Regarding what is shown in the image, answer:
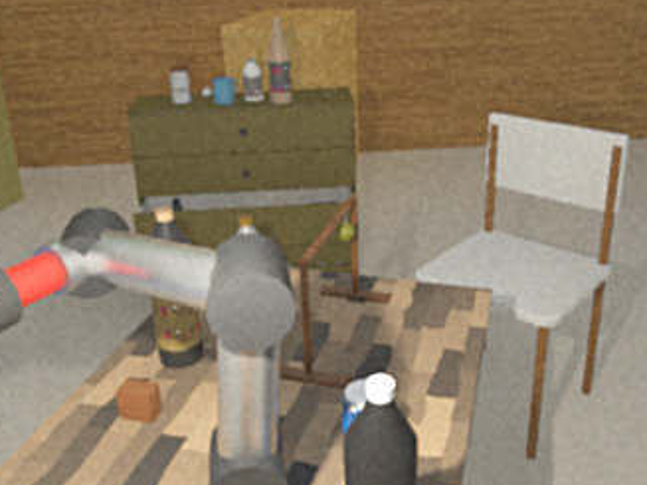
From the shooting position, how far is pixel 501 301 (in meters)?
1.955

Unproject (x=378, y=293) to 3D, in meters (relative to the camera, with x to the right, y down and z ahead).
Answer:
(0.124, 0.114, 1.630)

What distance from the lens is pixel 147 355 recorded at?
1.460 m

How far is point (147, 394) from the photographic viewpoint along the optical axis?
124.5cm

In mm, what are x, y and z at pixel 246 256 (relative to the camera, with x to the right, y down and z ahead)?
(-85, 15, 805)

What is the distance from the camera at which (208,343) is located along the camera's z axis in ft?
4.894

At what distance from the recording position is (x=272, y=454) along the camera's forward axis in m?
0.909

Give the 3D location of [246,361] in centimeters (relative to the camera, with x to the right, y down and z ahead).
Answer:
(-8.7, 13.4, 83.0)

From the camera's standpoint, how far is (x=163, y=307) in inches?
53.53

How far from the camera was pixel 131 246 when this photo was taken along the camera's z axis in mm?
935

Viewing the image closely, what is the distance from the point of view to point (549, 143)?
2.122 meters

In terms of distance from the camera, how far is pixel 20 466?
3.887 feet

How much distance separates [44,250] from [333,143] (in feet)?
5.789
